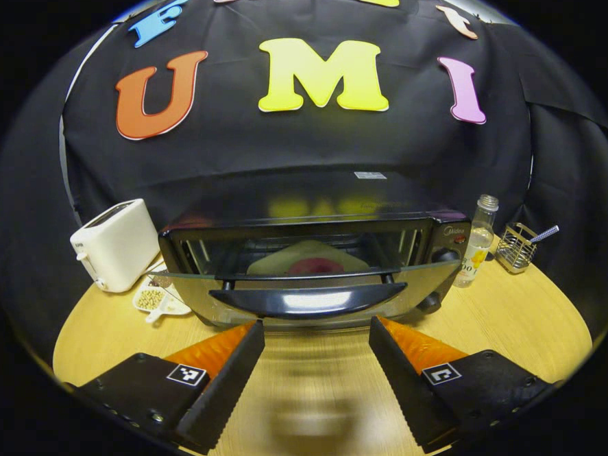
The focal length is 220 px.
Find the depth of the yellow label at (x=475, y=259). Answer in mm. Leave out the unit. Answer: 262
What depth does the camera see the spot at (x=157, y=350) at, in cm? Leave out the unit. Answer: 21.7
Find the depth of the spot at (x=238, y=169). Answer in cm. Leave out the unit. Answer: 47.6
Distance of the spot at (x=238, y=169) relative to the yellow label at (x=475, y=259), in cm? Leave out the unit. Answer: 51.6
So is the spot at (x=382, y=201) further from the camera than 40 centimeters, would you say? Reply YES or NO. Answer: NO
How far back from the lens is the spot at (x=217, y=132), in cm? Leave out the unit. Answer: 43.6
